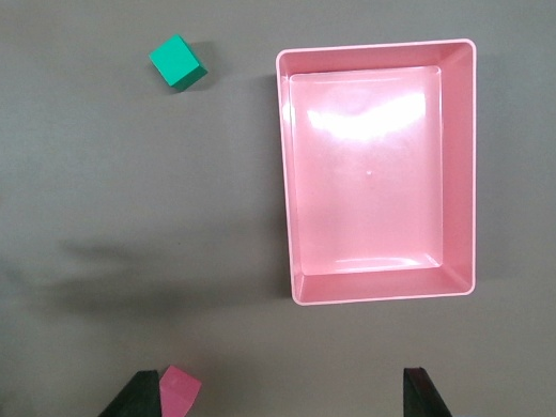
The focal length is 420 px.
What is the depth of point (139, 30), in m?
0.579
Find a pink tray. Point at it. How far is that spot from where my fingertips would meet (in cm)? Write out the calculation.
Where the fingertips would meet: at (282, 374), depth ≈ 16.4 cm
Pink tray: at (379, 118), depth ≈ 60.4 cm
Ahead = object depth - fingertip depth = 60.4 - 16.4 = 44.0 cm
Right of the fingertips ≈ 11.2 cm
Down from the fingertips ≈ -21.4 cm
Distance = √(ahead² + right² + down²) = √(44.0² + 11.2² + (-21.4)²) = 50.2 cm
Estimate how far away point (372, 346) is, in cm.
67.5
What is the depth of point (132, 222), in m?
0.635
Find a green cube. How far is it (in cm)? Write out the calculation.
Pixel: (174, 59)
Edges: (161, 75), (193, 52)
Apparent span = √((193 - 161)² + (75 - 52)²) = 39 px
Real span ≈ 5.3 cm
Distance = focal length · real span / apparent span = 420 · 5.3 / 39 = 57.1 cm
